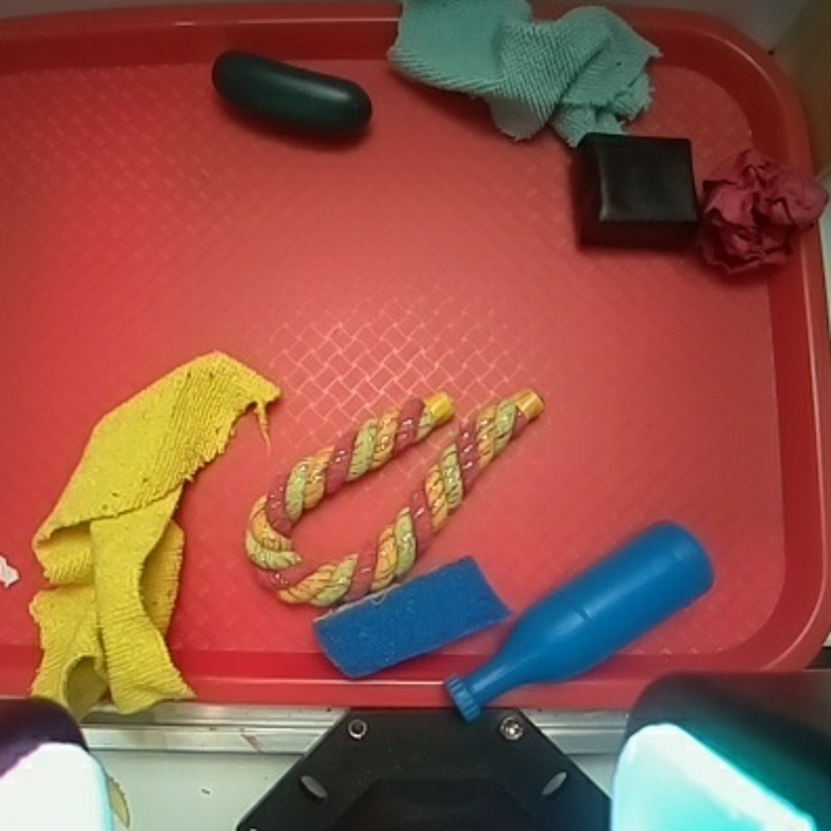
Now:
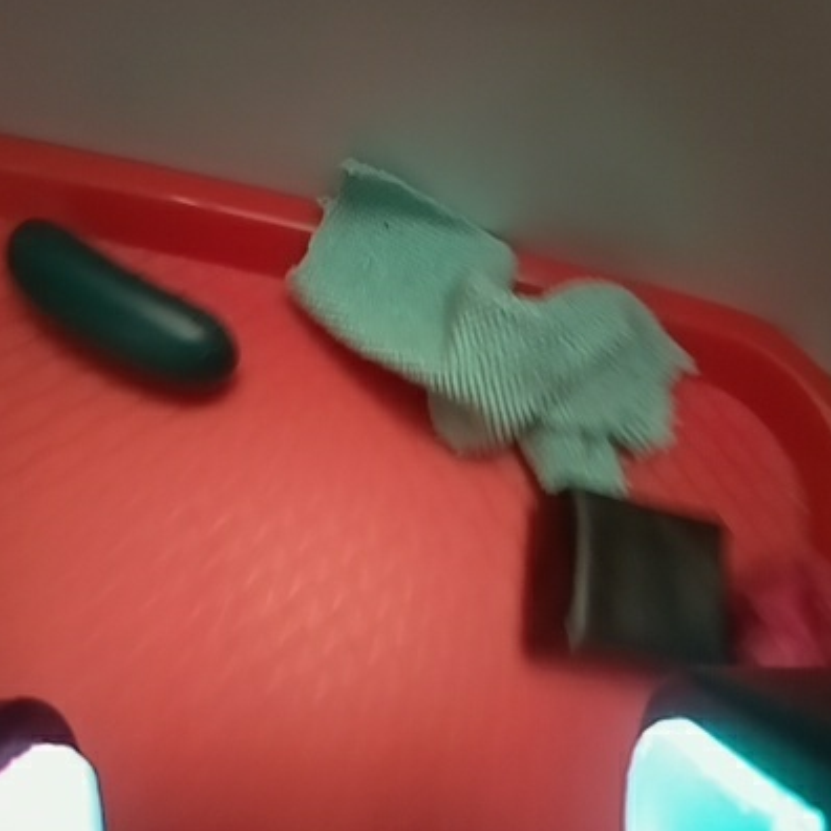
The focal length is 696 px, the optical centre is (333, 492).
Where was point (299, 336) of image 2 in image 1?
[399, 92]
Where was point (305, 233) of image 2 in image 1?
[395, 23]
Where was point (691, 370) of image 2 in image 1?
[656, 54]
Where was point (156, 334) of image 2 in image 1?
[319, 103]
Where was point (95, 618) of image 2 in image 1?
[322, 277]
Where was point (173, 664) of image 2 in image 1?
[372, 293]
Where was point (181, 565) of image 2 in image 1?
[363, 239]
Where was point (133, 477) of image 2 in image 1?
[322, 196]
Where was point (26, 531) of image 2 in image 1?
[269, 240]
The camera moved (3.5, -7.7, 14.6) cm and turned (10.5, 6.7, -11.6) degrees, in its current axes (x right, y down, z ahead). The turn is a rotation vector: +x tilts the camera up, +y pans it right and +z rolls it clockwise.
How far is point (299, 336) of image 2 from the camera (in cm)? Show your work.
In image 1: (399, 92)
Lens distortion: too large to triangulate
Depth by eye ~ 21.8 cm
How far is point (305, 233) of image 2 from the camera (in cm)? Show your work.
In image 1: (395, 23)
Lens distortion: too large to triangulate
Depth by eye ~ 21.6 cm
